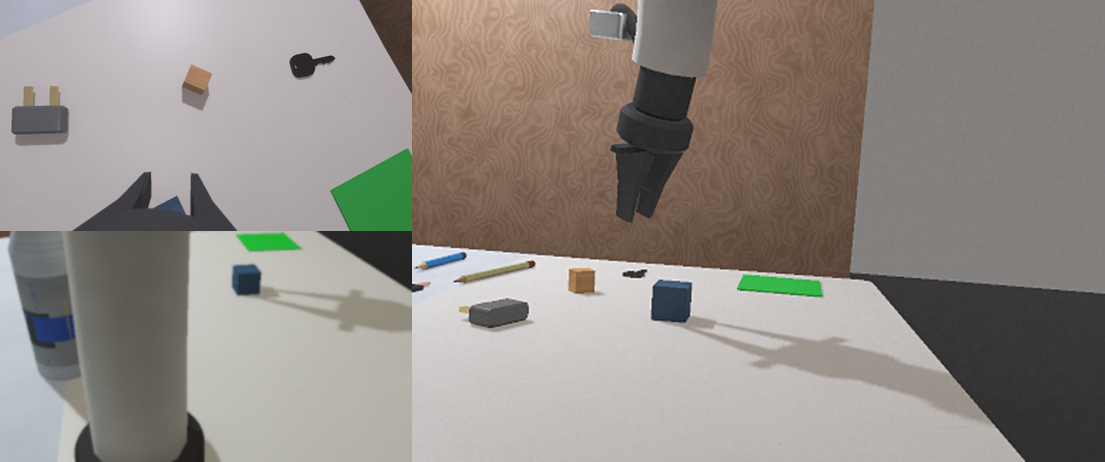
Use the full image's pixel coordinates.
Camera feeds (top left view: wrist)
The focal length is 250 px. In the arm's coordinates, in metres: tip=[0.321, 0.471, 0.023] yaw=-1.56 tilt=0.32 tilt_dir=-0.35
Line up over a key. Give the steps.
Key: pixel (306, 64)
Spot straight below the gripper: (166, 168)
Offset right in the image ≈ 0.140 m
Offset up in the image ≈ 0.107 m
Image right, in the arm's axes = (cos(yaw), sin(yaw)) = (cos(-1.56), sin(-1.56)) = (0.011, -1.000)
Image up, in the arm's axes = (-sin(yaw), cos(yaw)) = (1.000, 0.011)
Move = offset right × image right + offset up × image up = 0.140 × (0.011, -1.000) + 0.107 × (1.000, 0.011) = (0.109, -0.139) m
New position = tip + move = (0.321, 0.471) + (0.109, -0.139) = (0.430, 0.332) m
Length of the move = √(0.109² + (-0.139)²) = 0.177 m
Lined up to begin with (within 0.02 m)? 0.177 ≥ 0.02, so no
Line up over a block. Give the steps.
Block: pixel (197, 79)
Spot straight below the gripper: (166, 168)
Offset right in the image ≈ 0.024 m
Offset up in the image ≈ 0.081 m
Image right, in the arm's axes = (cos(yaw), sin(yaw)) = (cos(-1.56), sin(-1.56)) = (0.011, -1.000)
Image up, in the arm's axes = (-sin(yaw), cos(yaw)) = (1.000, 0.011)
Move = offset right × image right + offset up × image up = 0.024 × (0.011, -1.000) + 0.081 × (1.000, 0.011) = (0.081, -0.023) m
New position = tip + move = (0.321, 0.471) + (0.081, -0.023) = (0.402, 0.448) m
Length of the move = √(0.081² + (-0.023)²) = 0.084 m
Lined up to begin with (within 0.02 m)? 0.084 ≥ 0.02, so no
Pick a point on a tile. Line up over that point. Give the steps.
Tile: pixel (380, 214)
Spot straight below the gripper: (166, 168)
Offset right in the image ≈ 0.213 m
Offset up in the image ≈ -0.042 m
Image right, in the arm's axes = (cos(yaw), sin(yaw)) = (cos(-1.56), sin(-1.56)) = (0.011, -1.000)
Image up, in the arm's axes = (-sin(yaw), cos(yaw)) = (1.000, 0.011)
Move = offset right × image right + offset up × image up = 0.213 × (0.011, -1.000) + (-0.042) × (1.000, 0.011) = (-0.040, -0.213) m
New position = tip + move = (0.321, 0.471) + (-0.040, -0.213) = (0.281, 0.258) m
Length of the move = √((-0.040)² + (-0.213)²) = 0.217 m
Lined up to begin with (within 0.02 m)? 0.217 ≥ 0.02, so no
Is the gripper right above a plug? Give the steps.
Plug: pixel (39, 115)
Spot straight below the gripper: (166, 168)
Offset right in the image ≈ -0.112 m
Offset up in the image ≈ 0.045 m
Image right, in the arm's axes = (cos(yaw), sin(yaw)) = (cos(-1.56), sin(-1.56)) = (0.011, -1.000)
Image up, in the arm's axes = (-sin(yaw), cos(yaw)) = (1.000, 0.011)
Move = offset right × image right + offset up × image up = -0.112 × (0.011, -1.000) + 0.045 × (1.000, 0.011) = (0.044, 0.112) m
New position = tip + move = (0.321, 0.471) + (0.044, 0.112) = (0.365, 0.583) m
Length of the move = √(0.044² + 0.112²) = 0.120 m
Lined up (within 0.02 m)? 0.120 ≥ 0.02, so no
